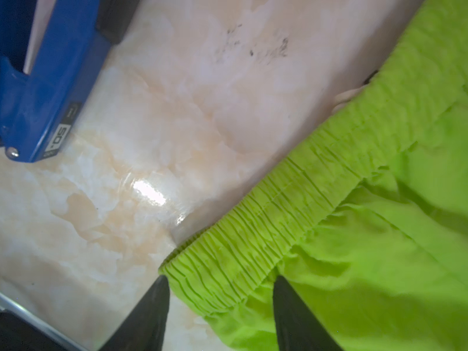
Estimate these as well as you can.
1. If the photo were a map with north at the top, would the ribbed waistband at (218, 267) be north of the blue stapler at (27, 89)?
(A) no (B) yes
A
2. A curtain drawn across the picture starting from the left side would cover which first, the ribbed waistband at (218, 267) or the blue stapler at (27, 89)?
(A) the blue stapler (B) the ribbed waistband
A
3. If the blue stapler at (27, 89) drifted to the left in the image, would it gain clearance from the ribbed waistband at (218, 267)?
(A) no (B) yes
B
